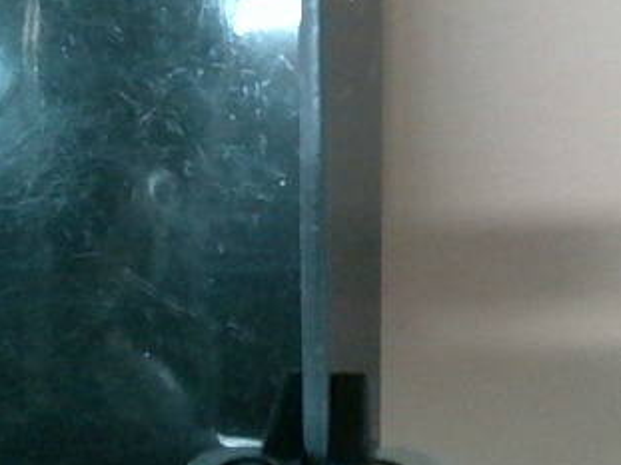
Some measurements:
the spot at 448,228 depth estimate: 289 mm.
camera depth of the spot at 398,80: 283 mm.
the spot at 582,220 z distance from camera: 282 mm.
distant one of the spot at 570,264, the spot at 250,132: The spot at 570,264.
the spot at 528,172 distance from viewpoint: 282 mm.
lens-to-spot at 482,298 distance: 292 mm.
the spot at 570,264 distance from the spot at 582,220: 17 mm.
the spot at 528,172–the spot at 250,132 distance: 113 mm.
